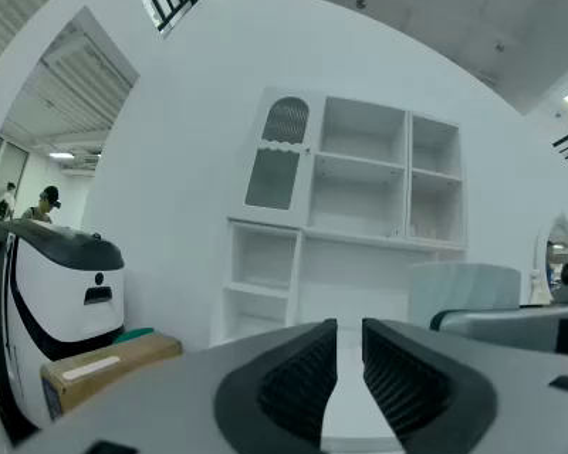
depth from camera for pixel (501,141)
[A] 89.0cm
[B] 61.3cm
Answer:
A
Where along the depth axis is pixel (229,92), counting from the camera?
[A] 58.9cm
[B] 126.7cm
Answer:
B
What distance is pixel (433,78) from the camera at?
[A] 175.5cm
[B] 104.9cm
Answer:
B
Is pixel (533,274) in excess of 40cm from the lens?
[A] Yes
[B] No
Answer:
A
